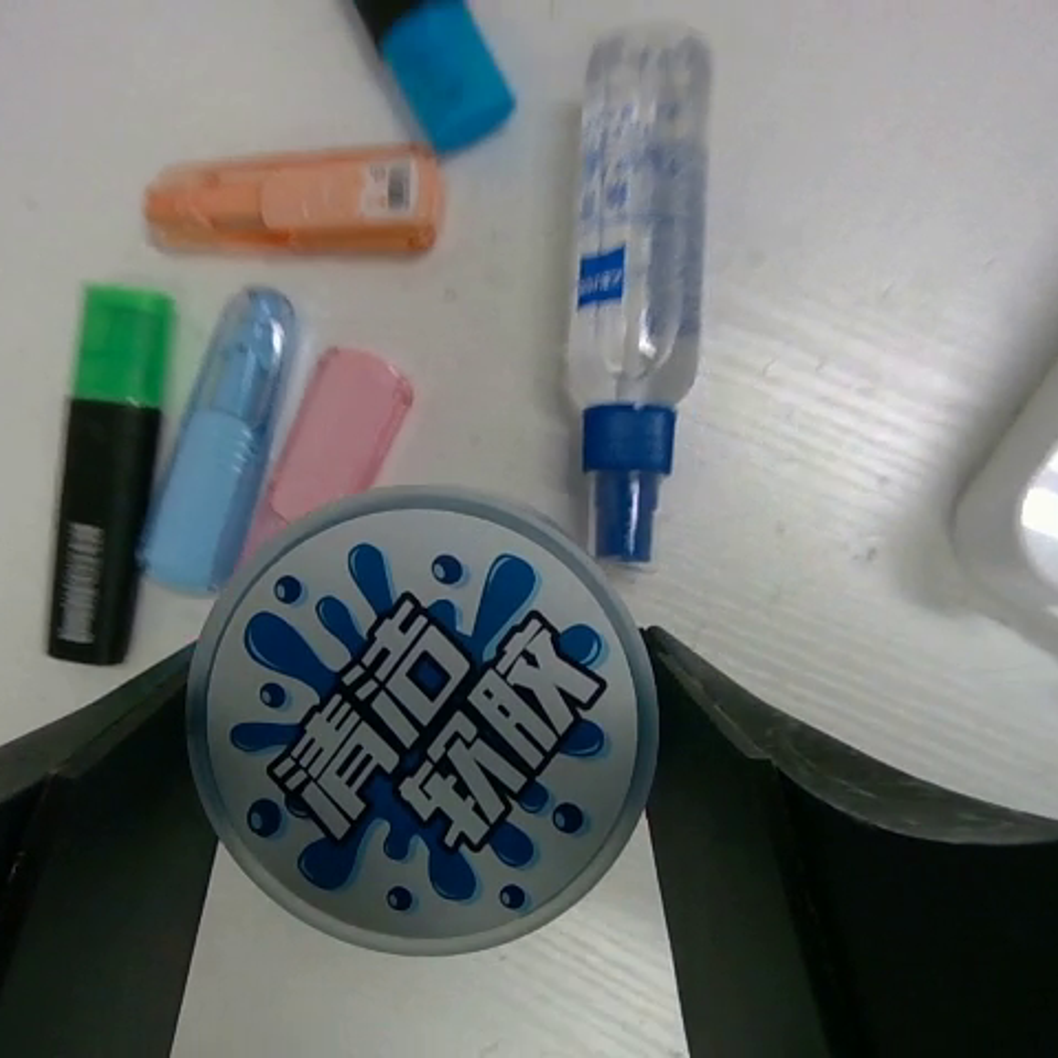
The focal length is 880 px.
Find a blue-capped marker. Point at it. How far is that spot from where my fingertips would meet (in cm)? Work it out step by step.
Where the fingertips would meet: at (436, 648), depth ≈ 14.9 cm
Blue-capped marker: at (201, 519), depth ≈ 23.3 cm
Forward = object depth - fingertip depth = 23.3 - 14.9 = 8.4 cm
Right of the fingertips ≈ -6.6 cm
Down from the fingertips ≈ -2.4 cm
Total distance = √(forward² + right² + down²) = √(8.4² + (-6.6)² + (-2.4)²) = 10.9 cm
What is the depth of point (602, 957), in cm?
9.2
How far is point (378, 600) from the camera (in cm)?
11.0
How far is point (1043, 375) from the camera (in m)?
0.217
